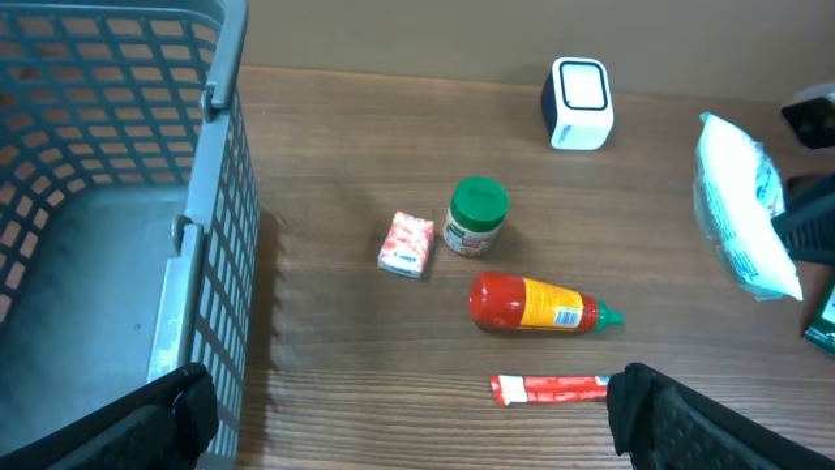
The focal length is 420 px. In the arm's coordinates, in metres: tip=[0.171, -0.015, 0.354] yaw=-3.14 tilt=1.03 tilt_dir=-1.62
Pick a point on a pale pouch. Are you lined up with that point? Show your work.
Pale pouch: at (737, 189)
Where the gripper would land if it went straight down: below the picture
Error right in the picture ≈ 0.208 m
Error up in the picture ≈ 0.144 m
Picture right, in the arm's axes = (cos(yaw), sin(yaw)) = (cos(-3.14), sin(-3.14)) = (-1.000, -0.002)
Picture up, in the arm's axes = (-sin(yaw), cos(yaw)) = (0.002, -1.000)
Move = error right · picture right + error up · picture up = 0.208 · (-1.000, -0.002) + 0.144 · (0.002, -1.000) = (-0.208, -0.144) m
Target = tip + move = (0.171, -0.015) + (-0.208, -0.144) = (-0.037, -0.159) m
Distance to move = √((-0.208)² + (-0.144)²) = 0.253 m
Lined up (within 0.02 m)? 0.253 ≥ 0.02, so no
